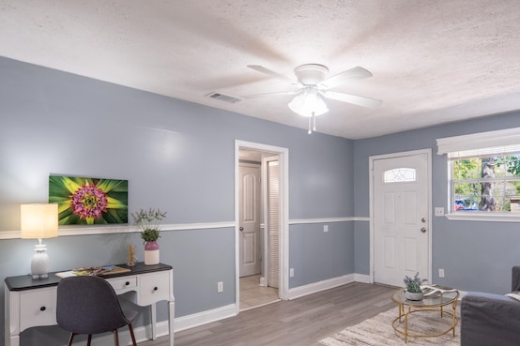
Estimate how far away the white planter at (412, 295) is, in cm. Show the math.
Endpoints: (404, 295), (423, 296)
True size ≈ 17.9 cm
Apparent size = sqrt((423 - 404)^2 + (296 - 295)^2) = 19 px
Focal length ≈ 330 px
Distance = focal length * true size / apparent size = 330 * 17.9 / 19 = 310.9 cm
